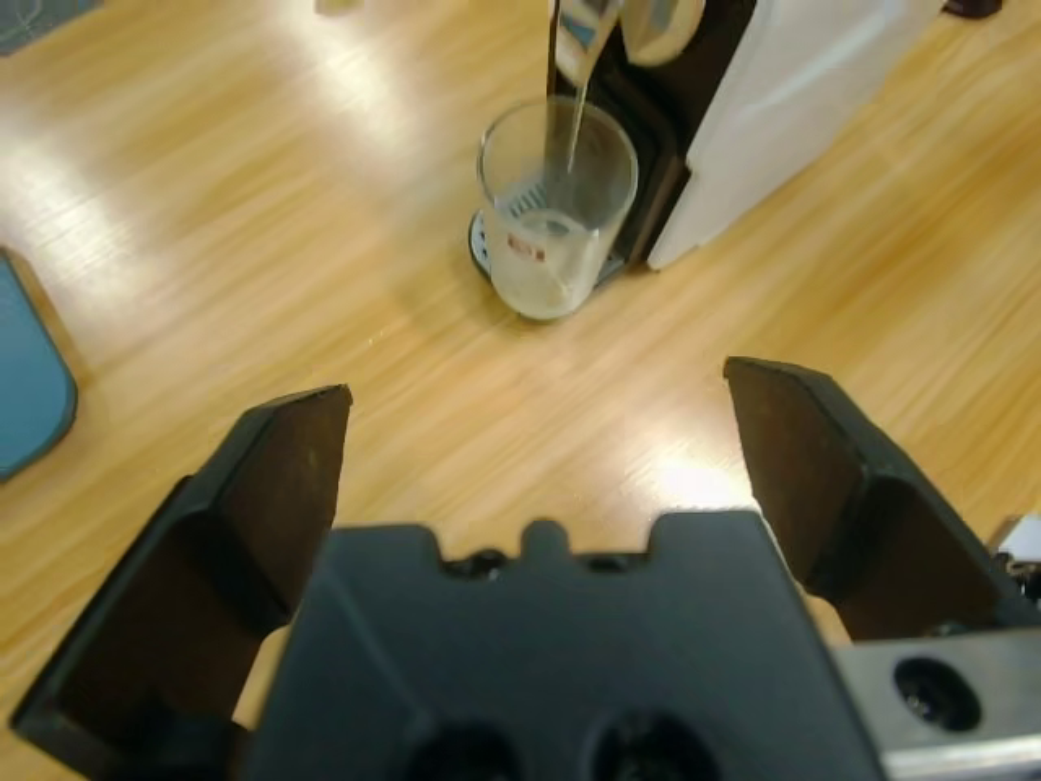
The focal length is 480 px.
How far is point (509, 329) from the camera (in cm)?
31.2
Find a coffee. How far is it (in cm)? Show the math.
Pixel: (544, 280)
Endpoints: (495, 271), (602, 255)
Apparent span = √((602 − 495)² + (271 − 255)²) = 108 px
Actual span ≈ 5.7 cm
Depth = focal length × actual span / apparent span = 480 × 5.7 / 108 = 25.3 cm
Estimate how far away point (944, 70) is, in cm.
39.4
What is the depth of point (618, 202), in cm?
23.0
